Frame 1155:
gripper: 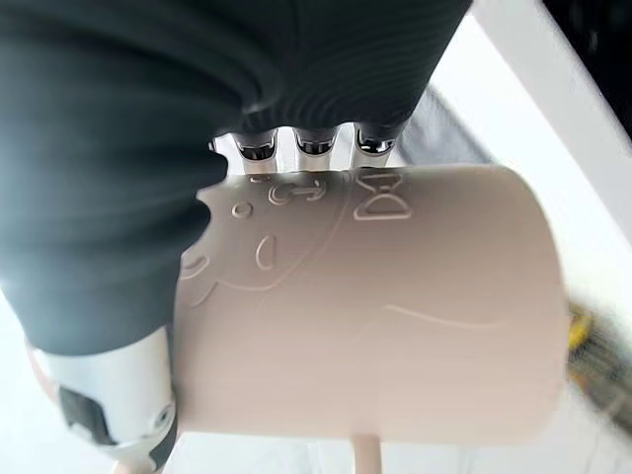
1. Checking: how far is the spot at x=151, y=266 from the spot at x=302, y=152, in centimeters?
Approx. 8.8 centimetres.
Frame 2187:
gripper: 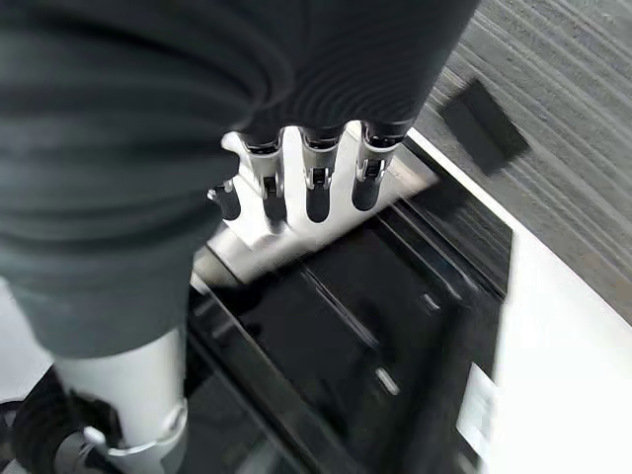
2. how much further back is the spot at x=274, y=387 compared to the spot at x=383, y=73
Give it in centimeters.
Approx. 9.8 centimetres.
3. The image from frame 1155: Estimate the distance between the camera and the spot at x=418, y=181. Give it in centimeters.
Approx. 9.7 centimetres.
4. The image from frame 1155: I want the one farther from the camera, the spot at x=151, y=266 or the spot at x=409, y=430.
The spot at x=409, y=430.
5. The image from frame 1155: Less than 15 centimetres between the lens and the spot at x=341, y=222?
Yes.
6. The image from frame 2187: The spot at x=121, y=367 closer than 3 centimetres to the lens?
No.
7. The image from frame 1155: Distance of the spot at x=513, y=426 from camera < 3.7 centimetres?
No.
